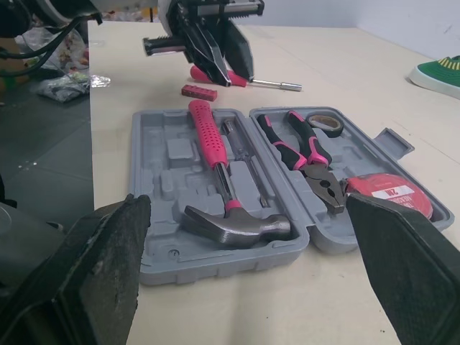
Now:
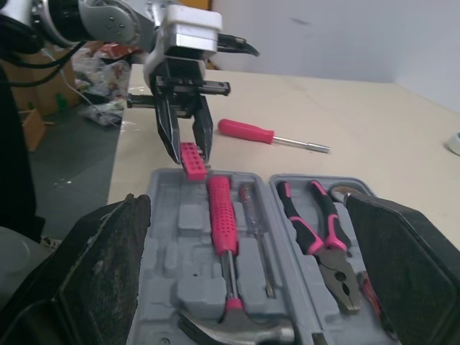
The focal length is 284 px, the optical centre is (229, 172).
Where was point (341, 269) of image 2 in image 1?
[325, 178]
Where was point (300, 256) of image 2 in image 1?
[288, 172]
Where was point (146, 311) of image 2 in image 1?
[153, 228]
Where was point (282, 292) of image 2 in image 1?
[275, 201]
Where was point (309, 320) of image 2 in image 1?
[302, 217]
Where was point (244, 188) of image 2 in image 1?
[226, 122]
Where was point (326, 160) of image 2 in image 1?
[300, 96]
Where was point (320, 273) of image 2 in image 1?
[307, 183]
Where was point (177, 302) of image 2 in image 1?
[180, 217]
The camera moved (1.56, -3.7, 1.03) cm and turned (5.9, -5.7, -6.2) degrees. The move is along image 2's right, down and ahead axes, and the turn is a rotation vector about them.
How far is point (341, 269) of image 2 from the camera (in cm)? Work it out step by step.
Same point in image 1: (325, 178)
Lens distortion: small
Corrected for the turn = (325, 178) rotated by (-5.9, 5.7, 6.2) degrees = (356, 221)
Shift in y = 221 − 269 = -48 px
Pixels from centre = 221 − 172 = 49 px
Depth = (focal length × move down − pixels from centre × move ahead) ÷ shift = (284 × (-3.7) − 49 × 1.03) ÷ (-48) = (-1050.8 − 50.47) ÷ (-48) = -1101.27 ÷ (-48) = 22.9 cm
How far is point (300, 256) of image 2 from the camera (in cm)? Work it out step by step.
Same point in image 1: (288, 172)
Lens distortion: small
Corrected for the turn = (288, 172) rotated by (-5.9, 5.7, 6.2) degrees = (317, 210)
Shift in y = 210 − 256 = -46 px
Pixels from centre = 210 − 172 = 38 px
Depth = (focal length × move down − pixels from centre × move ahead) ÷ shift = (284 × (-3.7) − 38 × 1.03) ÷ (-46) = (-1050.8 − 39.14) ÷ (-46) = -1089.94 ÷ (-46) = 23.7 cm
